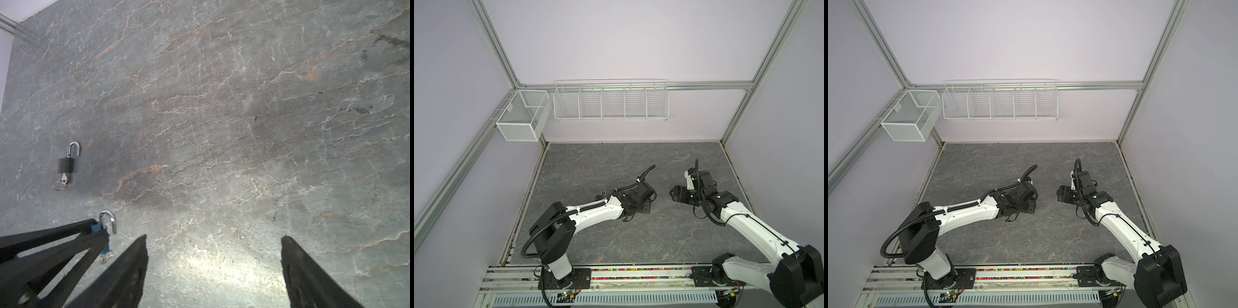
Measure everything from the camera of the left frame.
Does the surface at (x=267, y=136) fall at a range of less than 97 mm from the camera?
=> no
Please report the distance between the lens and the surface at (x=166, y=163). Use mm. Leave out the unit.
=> 267
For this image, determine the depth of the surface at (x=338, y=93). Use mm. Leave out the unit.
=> 180
